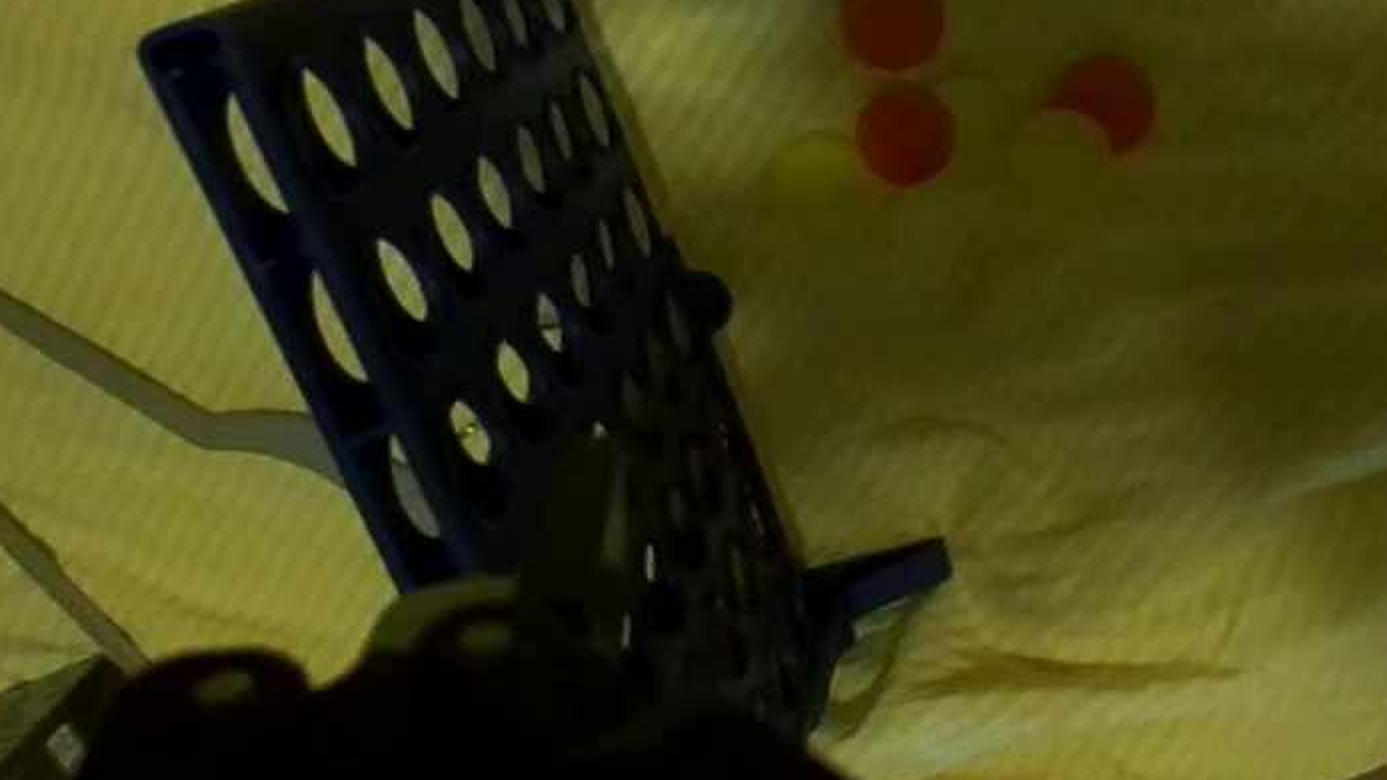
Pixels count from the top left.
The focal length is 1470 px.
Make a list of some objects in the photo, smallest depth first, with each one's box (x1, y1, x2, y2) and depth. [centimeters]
red game disc: [1047, 54, 1157, 154], 46.3 cm
yellow game disc: [1009, 110, 1113, 210], 47.3 cm
red game disc: [855, 84, 955, 188], 47.6 cm
yellow game disc: [759, 134, 891, 234], 48.4 cm

